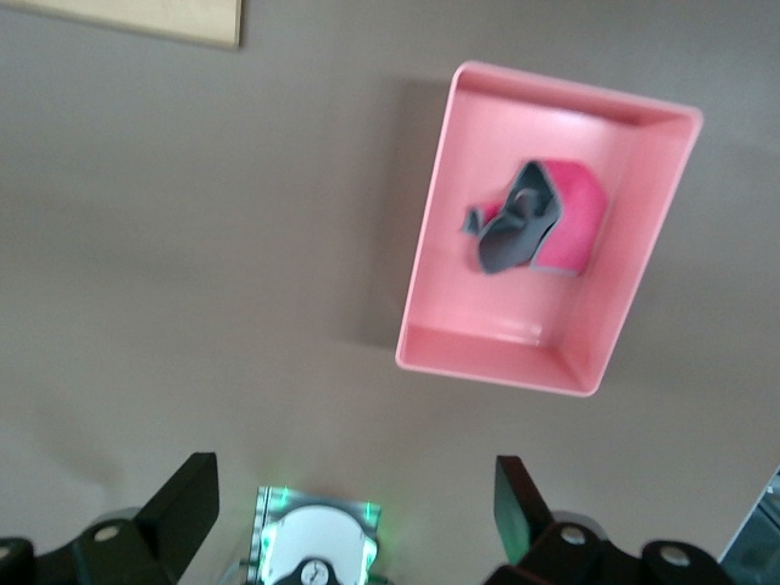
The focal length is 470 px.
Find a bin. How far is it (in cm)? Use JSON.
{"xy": [429, 274], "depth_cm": 60.6}
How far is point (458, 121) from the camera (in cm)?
54.1
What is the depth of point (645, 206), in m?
0.508
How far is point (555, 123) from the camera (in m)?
0.542
